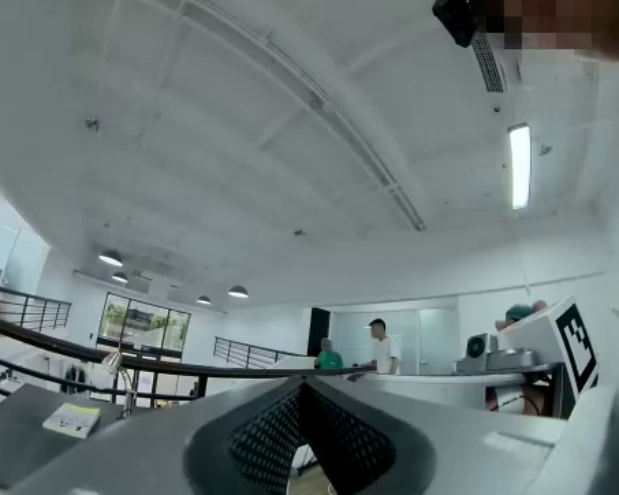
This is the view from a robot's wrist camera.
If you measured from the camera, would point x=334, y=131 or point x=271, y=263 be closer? Point x=334, y=131 is closest.
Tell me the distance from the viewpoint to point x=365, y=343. Roughly 4.90 m from the viewpoint.
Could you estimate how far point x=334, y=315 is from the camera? About 5.79 m.
